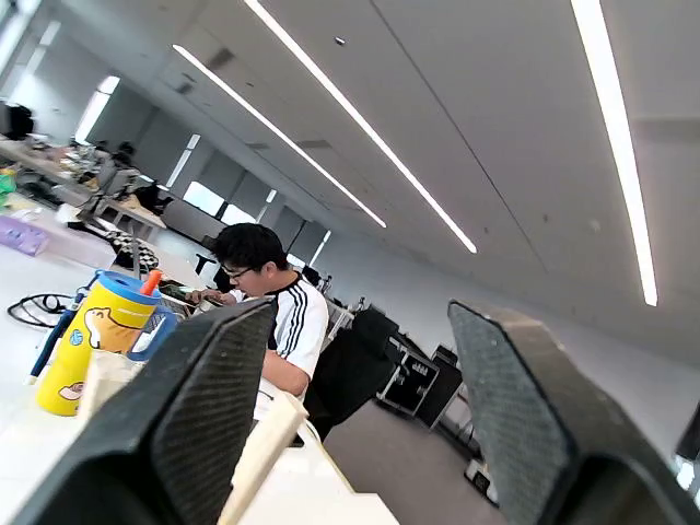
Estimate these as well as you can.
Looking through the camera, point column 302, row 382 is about 99.9 cm away.
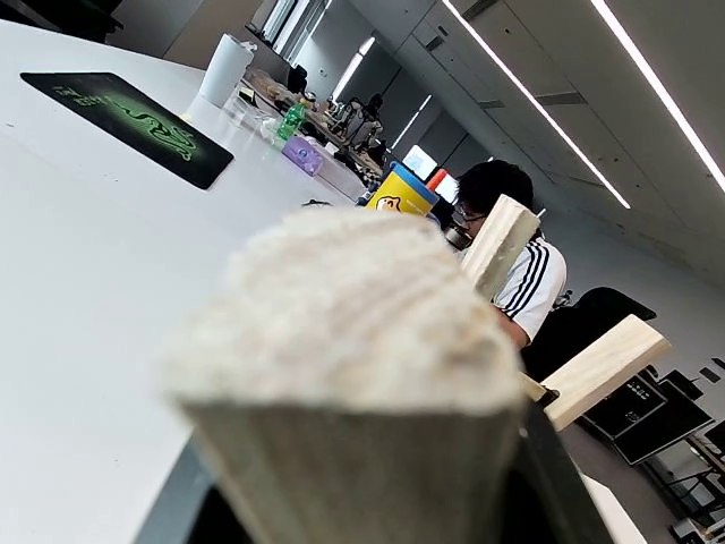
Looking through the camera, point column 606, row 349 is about 28.6 cm away.
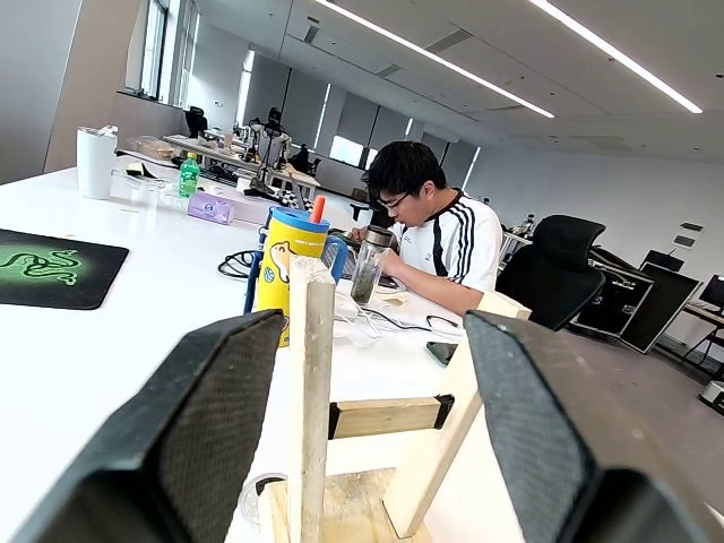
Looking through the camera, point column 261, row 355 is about 8.5 cm away.
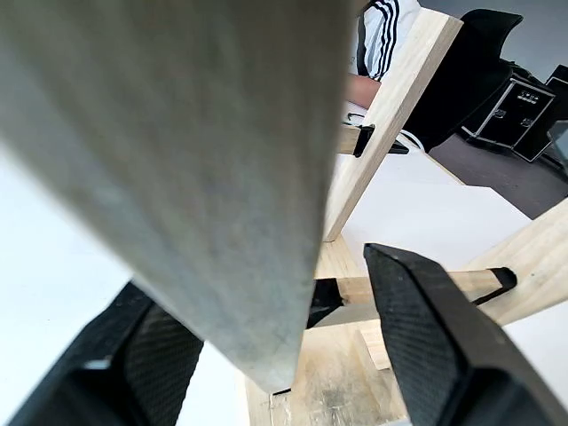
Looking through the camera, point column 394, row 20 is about 77.0 cm away.
